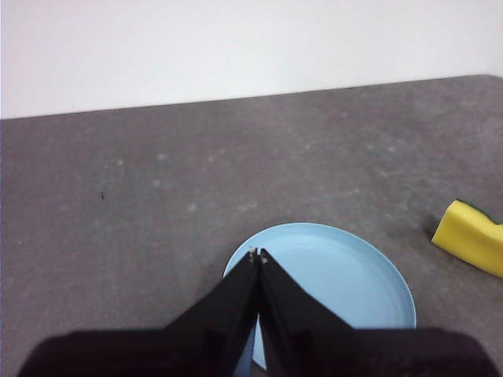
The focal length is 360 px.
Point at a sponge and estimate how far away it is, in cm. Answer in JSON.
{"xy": [469, 246], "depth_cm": 44.6}
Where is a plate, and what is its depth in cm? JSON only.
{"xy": [334, 283], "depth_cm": 41.7}
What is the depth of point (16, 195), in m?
0.504
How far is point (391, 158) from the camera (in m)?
0.649
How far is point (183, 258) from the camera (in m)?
0.436
